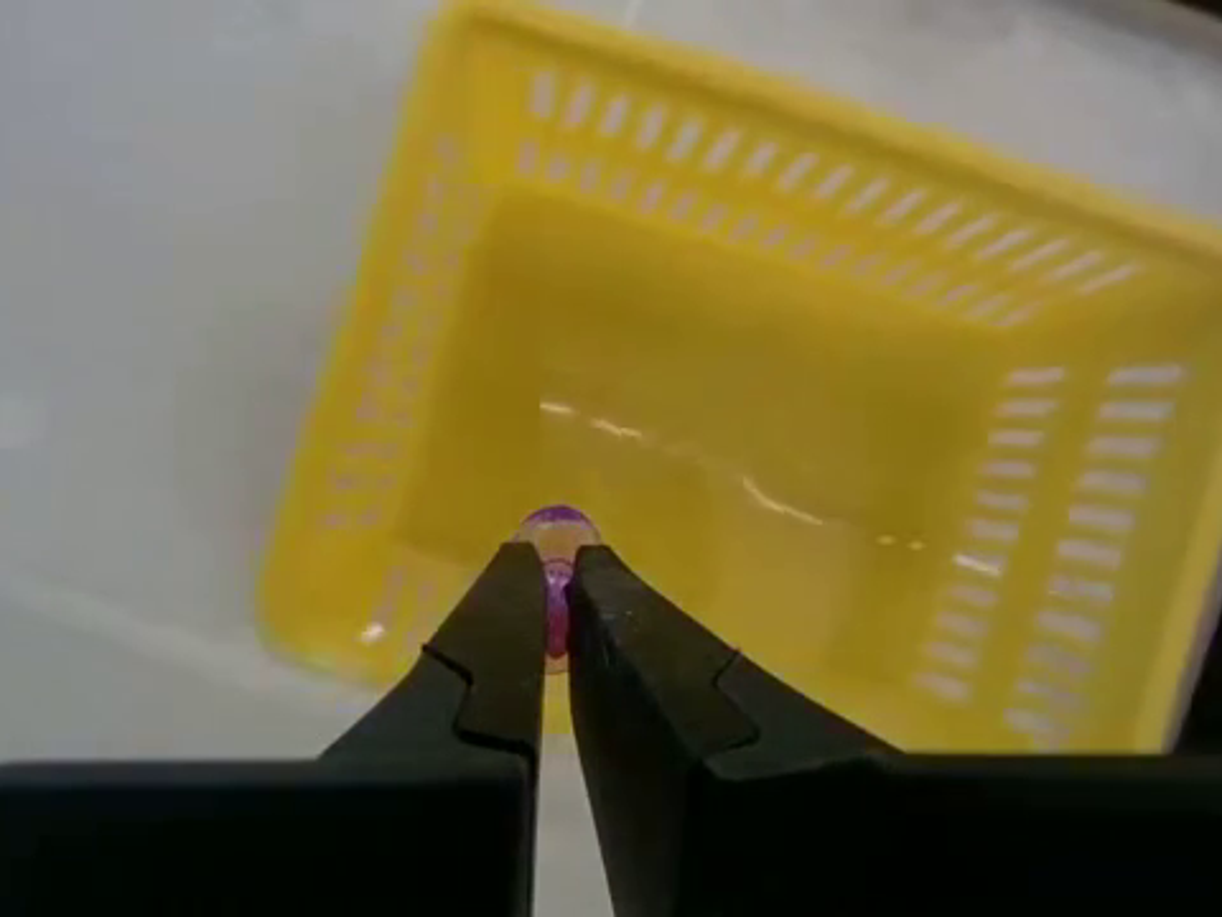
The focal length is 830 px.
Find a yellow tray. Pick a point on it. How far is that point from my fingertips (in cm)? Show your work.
Where the fingertips would meet: pixel (576, 599), depth ≈ 10.9 cm
Yellow tray: pixel (803, 154), depth ≈ 14.8 cm
Forward = object depth − fingertip depth = 14.8 − 10.9 = 3.9 cm
Right of the fingertips ≈ 4.5 cm
Down from the fingertips ≈ -7.3 cm
Distance = √(forward² + right² + down²) = √(3.9² + 4.5² + (-7.3)²) = 9.4 cm
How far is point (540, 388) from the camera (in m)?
0.19
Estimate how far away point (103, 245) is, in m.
0.19
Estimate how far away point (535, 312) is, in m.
0.19
